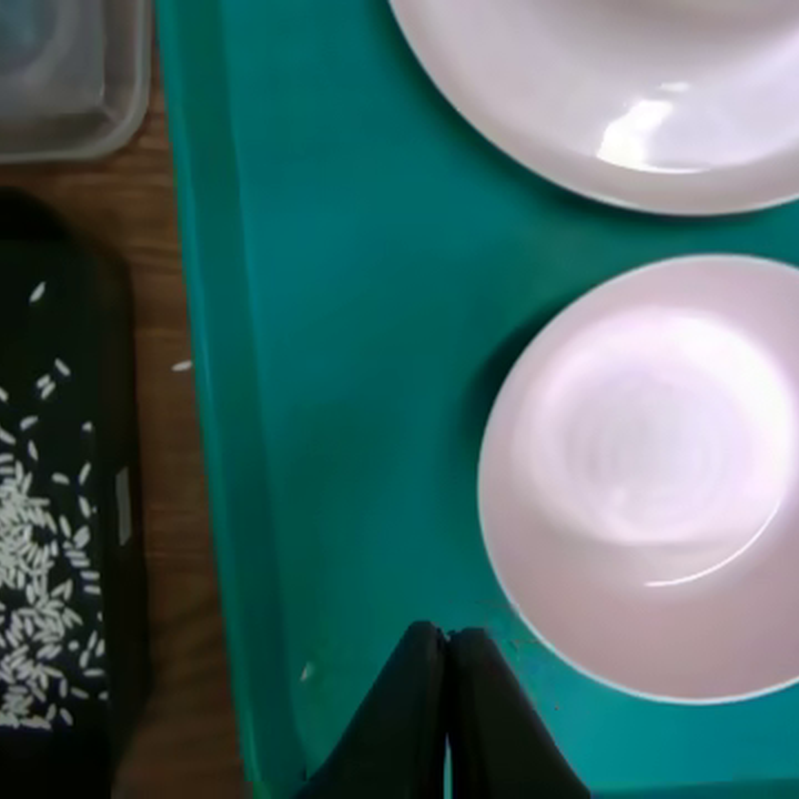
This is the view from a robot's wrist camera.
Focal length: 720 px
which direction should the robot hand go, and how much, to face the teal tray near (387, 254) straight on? Left: 1.9 cm; up: 1.4 cm.
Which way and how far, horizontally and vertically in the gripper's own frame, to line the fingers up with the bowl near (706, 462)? Right: 8.2 cm; down: 4.6 cm.
